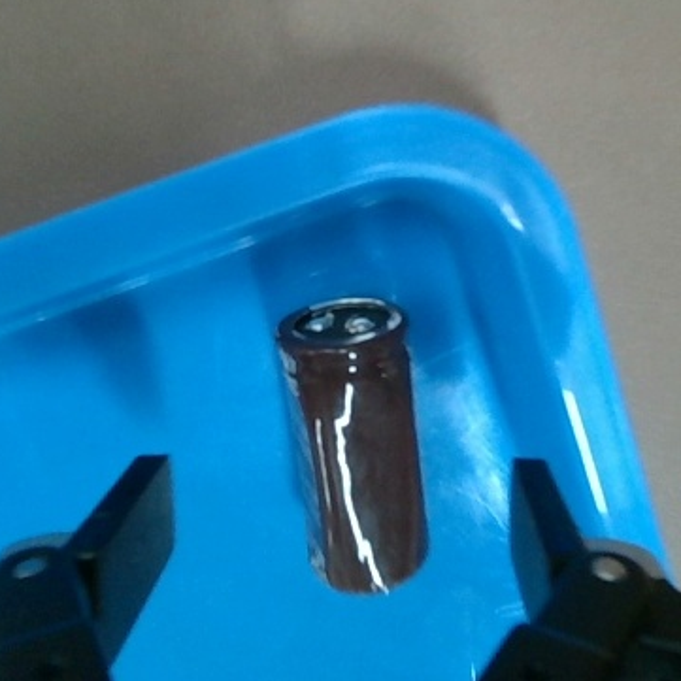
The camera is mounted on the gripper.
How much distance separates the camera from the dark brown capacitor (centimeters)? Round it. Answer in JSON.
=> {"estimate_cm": 16}
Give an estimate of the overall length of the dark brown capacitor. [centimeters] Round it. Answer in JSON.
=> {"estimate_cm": 7}
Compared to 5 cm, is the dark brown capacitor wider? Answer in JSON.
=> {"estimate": false}
